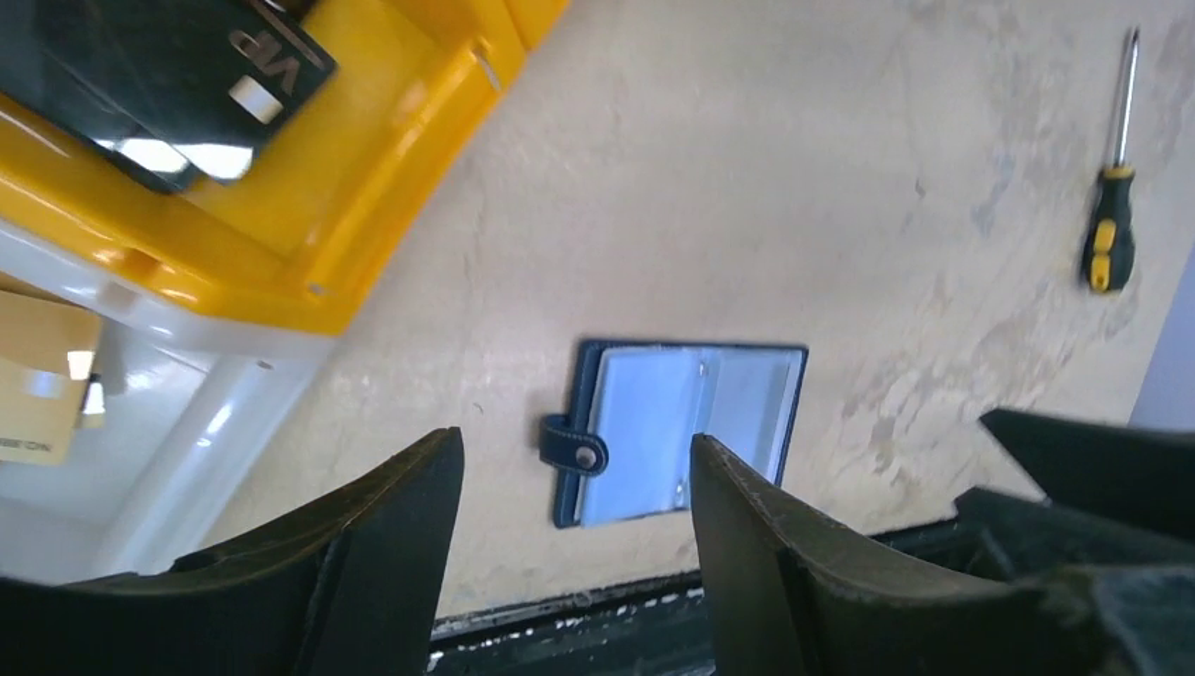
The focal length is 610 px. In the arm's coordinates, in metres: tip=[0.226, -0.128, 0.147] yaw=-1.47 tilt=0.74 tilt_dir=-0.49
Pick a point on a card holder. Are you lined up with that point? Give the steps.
Card holder: pixel (657, 390)
Spot straight below the gripper: (443, 328)
Error right in the picture ~ 0.109 m
Error up in the picture ~ -0.043 m
Picture right, in the arm's axes = (cos(yaw), sin(yaw)) = (cos(-1.47), sin(-1.47)) = (0.101, -0.995)
Picture up, in the arm's axes = (-sin(yaw), cos(yaw)) = (0.995, 0.101)
Move = error right * picture right + error up * picture up = 0.109 * (0.101, -0.995) + (-0.043) * (0.995, 0.101) = (-0.032, -0.113) m
Target = tip + move = (0.226, -0.128) + (-0.032, -0.113) = (0.194, -0.241) m
Length of the move = sqrt((-0.032)**2 + (-0.113)**2) = 0.117 m
Lined up (within 0.02 m)? 0.117 >= 0.02, so no
